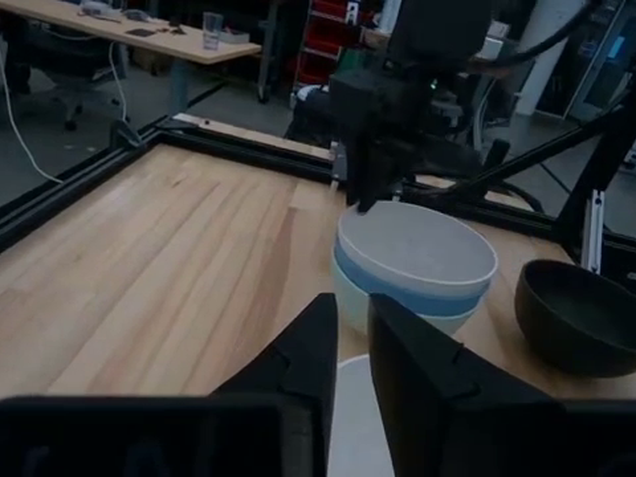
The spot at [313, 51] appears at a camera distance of 4.513 m.
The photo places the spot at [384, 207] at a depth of 0.458 m.
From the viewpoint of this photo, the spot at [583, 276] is 0.512 m away.
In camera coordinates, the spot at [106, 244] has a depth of 0.470 m.
